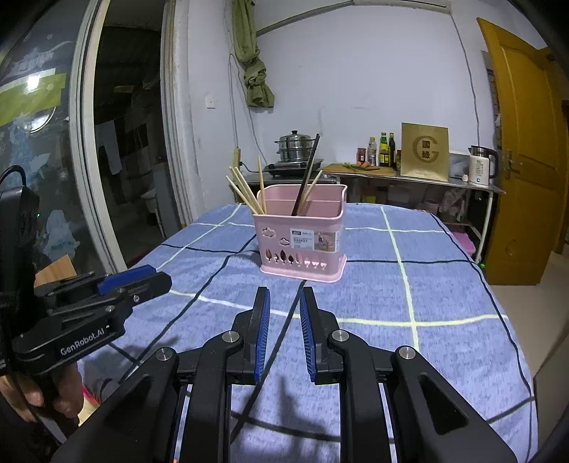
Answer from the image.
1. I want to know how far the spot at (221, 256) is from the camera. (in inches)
Approx. 18 inches.
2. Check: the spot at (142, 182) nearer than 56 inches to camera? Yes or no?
No.
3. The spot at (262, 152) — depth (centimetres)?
Approx. 182 centimetres.
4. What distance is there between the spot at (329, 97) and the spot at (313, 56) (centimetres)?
Approx. 41 centimetres.
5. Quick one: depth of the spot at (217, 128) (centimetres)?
Approx. 129 centimetres.
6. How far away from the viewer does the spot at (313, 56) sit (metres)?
Approx. 1.29 metres.
